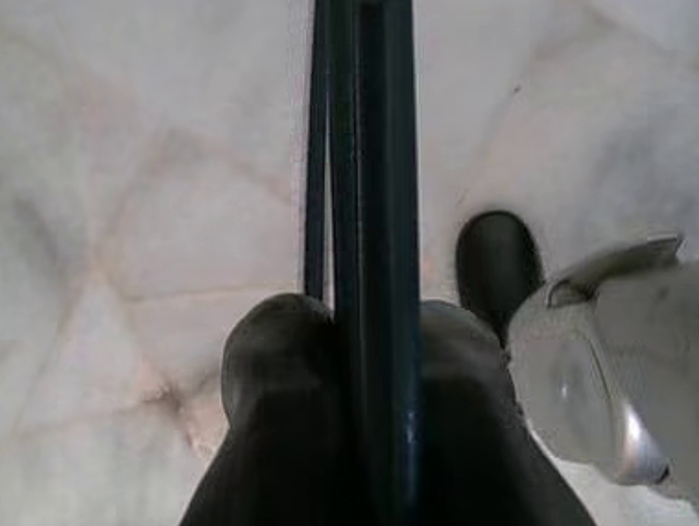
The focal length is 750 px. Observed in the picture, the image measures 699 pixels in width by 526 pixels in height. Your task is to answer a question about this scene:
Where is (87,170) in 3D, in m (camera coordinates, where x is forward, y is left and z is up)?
(0.649, 0.229, 0.080)

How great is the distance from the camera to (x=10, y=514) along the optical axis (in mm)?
701

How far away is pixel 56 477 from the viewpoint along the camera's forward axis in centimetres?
69.1

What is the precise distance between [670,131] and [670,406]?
0.46 metres

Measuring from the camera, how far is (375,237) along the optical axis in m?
0.07

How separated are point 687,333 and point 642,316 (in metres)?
0.03

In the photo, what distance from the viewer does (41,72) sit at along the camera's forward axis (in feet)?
2.10

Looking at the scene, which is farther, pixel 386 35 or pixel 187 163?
pixel 187 163

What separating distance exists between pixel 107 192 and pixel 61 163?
48 mm

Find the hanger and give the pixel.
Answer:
(391, 146)

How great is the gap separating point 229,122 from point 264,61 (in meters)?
0.06

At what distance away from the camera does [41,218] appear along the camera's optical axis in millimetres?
656

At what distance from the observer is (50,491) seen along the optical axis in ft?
2.28

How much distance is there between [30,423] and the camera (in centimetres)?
68.5

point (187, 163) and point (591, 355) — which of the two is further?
point (187, 163)

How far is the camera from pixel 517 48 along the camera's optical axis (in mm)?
626

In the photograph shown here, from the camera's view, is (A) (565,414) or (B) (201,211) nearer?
(A) (565,414)

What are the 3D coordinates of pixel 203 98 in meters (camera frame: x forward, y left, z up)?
(0.637, 0.123, 0.138)
